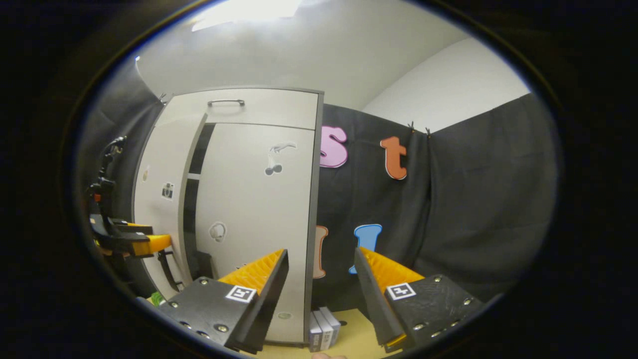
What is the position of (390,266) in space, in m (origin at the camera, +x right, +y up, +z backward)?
(0.055, -0.073, -0.101)

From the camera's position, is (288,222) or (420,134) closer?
(288,222)

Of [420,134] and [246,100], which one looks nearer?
[246,100]

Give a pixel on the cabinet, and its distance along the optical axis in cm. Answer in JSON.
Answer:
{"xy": [304, 107], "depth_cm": 39.8}

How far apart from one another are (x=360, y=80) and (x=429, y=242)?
203.0 cm

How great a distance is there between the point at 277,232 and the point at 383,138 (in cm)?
77.5

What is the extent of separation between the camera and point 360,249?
0.14 metres

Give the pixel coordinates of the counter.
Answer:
(356,336)

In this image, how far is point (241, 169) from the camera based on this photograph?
12.55 inches

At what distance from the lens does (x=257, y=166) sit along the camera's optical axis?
1.073 feet

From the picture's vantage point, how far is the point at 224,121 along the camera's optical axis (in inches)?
13.38

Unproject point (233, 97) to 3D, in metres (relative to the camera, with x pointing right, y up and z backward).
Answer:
(-0.255, 0.286, -0.358)

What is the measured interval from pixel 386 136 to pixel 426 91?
968mm

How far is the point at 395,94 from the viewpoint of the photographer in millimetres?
1477

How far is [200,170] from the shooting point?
296 millimetres

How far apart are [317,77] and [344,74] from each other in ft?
1.08

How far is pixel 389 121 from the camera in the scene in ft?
2.88

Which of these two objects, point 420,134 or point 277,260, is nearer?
point 277,260

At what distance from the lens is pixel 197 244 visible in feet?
0.85
